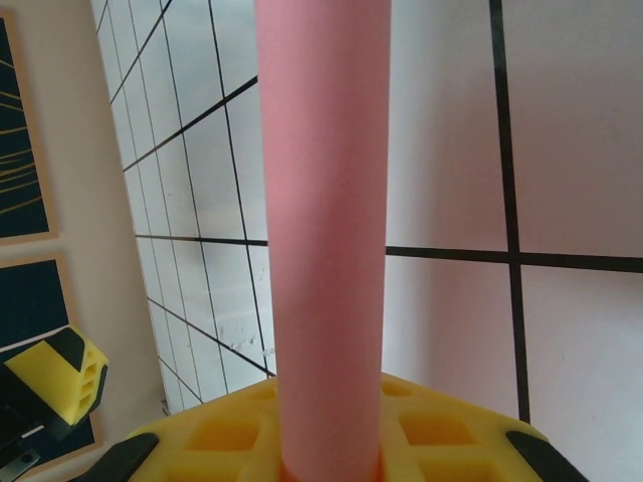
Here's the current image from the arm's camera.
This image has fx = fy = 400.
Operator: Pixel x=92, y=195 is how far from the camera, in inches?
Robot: Somewhere near 24.5 inches.
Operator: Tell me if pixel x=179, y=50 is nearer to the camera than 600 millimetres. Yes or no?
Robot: Yes.
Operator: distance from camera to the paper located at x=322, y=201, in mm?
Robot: 42 millimetres, roughly.
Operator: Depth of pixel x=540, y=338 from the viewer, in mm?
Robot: 124 millimetres.
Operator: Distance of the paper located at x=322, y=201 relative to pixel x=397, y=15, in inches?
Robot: The distance is about 5.3 inches.
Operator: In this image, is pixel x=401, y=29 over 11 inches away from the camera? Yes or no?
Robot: No.
